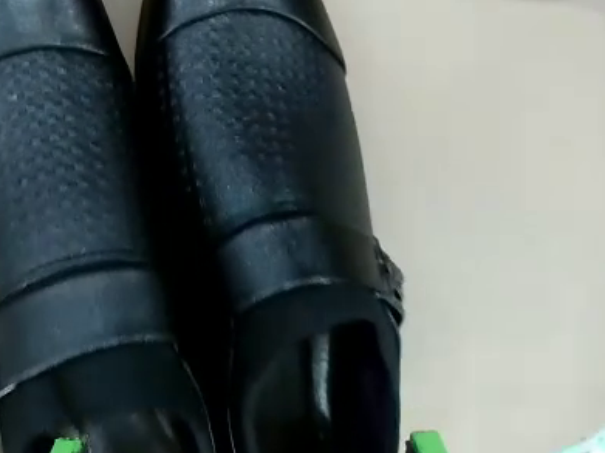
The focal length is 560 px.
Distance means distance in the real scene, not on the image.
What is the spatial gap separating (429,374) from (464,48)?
0.586ft

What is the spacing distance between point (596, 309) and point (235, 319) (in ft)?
0.994

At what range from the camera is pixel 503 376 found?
1.077ft

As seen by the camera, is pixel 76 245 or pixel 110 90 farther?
pixel 110 90

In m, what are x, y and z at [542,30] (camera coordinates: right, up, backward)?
(0.143, 0.119, -0.300)

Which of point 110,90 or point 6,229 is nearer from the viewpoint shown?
point 6,229

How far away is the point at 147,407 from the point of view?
134 mm

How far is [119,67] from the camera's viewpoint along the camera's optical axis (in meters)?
0.179

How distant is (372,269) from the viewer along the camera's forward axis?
172 mm

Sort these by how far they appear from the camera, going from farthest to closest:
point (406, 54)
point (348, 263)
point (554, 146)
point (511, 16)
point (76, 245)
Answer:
point (554, 146) > point (511, 16) > point (406, 54) > point (348, 263) > point (76, 245)

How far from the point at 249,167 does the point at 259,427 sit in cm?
8.0

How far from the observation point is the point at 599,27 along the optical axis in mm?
321

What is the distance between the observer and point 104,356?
0.444 ft

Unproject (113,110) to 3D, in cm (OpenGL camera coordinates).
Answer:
(-5.9, 3.8, -16.8)

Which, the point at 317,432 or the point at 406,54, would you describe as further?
the point at 406,54

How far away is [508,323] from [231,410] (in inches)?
8.54

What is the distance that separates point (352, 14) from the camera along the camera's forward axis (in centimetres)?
25.2

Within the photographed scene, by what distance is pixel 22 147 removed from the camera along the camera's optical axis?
0.503ft

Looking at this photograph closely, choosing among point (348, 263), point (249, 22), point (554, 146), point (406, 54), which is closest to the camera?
point (348, 263)

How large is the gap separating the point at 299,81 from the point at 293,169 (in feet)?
0.119

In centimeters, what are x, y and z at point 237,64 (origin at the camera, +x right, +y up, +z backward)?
(-2.1, 5.5, -18.3)

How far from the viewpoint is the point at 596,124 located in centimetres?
33.0

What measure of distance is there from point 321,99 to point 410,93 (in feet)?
0.292
